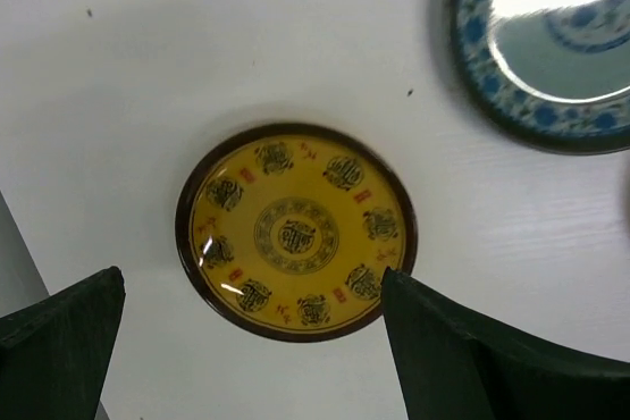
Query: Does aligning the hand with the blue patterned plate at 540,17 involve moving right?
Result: yep
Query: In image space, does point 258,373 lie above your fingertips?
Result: Nope.
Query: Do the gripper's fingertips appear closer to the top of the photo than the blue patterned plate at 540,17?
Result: Nope.
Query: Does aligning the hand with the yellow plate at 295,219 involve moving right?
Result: yep
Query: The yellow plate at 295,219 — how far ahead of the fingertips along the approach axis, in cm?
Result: The yellow plate at 295,219: 10.3 cm.
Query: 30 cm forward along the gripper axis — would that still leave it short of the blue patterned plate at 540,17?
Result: nope
